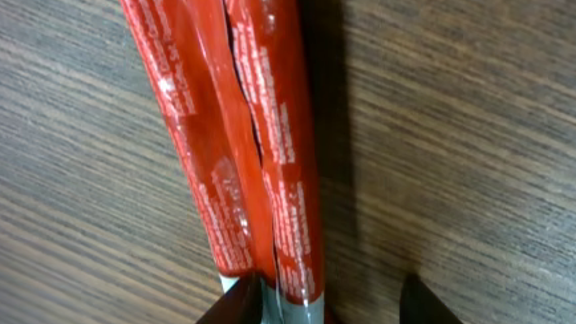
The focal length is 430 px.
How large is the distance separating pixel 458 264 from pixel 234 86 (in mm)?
56

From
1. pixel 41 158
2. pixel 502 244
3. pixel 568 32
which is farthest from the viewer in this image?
pixel 41 158

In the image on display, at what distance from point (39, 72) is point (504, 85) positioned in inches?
3.65

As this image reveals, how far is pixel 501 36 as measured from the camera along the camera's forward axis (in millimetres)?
59

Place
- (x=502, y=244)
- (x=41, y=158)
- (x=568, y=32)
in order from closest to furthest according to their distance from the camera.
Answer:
(x=568, y=32), (x=502, y=244), (x=41, y=158)

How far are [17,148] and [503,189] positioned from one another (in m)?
0.11

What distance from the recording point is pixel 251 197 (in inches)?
3.35

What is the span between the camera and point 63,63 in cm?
9.2

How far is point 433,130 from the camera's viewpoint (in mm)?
71

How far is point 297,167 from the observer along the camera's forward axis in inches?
2.97

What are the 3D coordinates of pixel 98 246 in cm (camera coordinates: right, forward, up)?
(-5.1, 12.5, -2.3)

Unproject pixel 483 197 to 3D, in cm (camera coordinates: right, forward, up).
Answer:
(3.5, 7.5, -0.6)

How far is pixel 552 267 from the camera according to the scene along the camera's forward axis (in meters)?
0.08

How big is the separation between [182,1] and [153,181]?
47mm

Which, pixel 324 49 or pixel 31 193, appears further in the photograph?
pixel 31 193

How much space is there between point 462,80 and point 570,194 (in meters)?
0.03

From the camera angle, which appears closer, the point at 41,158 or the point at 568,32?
the point at 568,32

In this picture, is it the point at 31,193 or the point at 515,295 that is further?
the point at 31,193

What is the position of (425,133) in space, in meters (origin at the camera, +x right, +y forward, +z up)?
(0.024, 0.072, 0.005)

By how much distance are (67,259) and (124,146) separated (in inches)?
2.17

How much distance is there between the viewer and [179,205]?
0.10m

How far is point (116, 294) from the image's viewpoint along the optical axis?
0.14 m

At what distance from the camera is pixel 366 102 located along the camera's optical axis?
73mm
